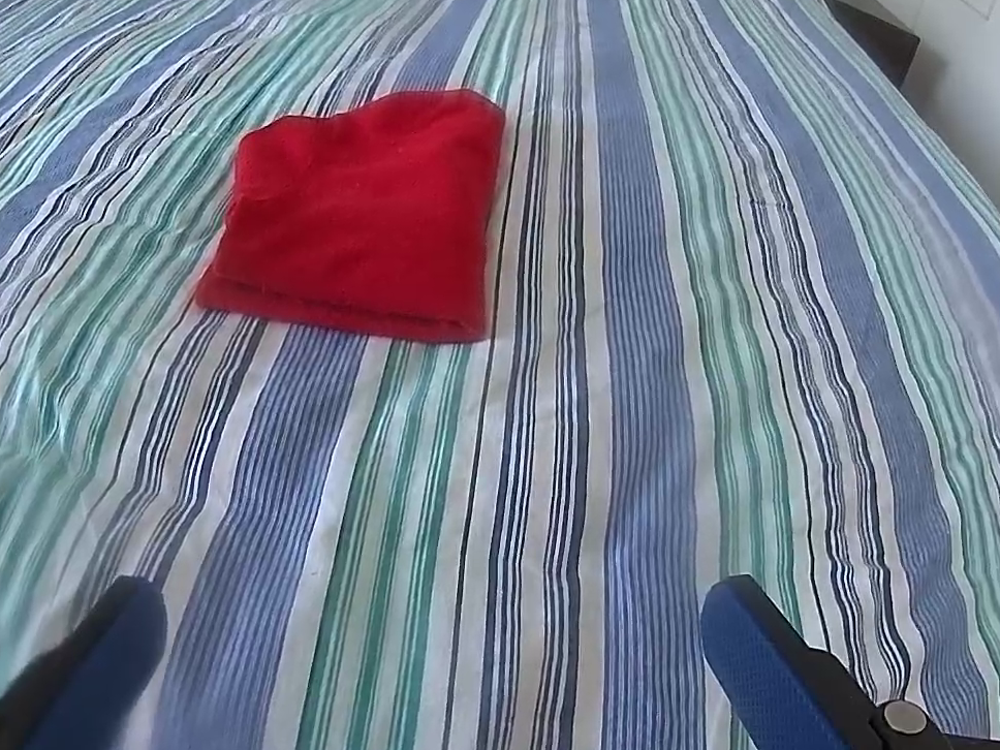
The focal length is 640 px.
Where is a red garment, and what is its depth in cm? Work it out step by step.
Location: (354, 220)
Opposite edges: (231, 198), (487, 219)
Span in pixels = sqrt((487 - 231)**2 + (219 - 198)**2) = 257 px
Real span ~ 17.7 cm
Depth = focal length * real span / span in pixels = 640 * 17.7 / 257 = 44.1 cm
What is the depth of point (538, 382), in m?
0.359
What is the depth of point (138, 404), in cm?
34.2
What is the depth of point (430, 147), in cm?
47.6
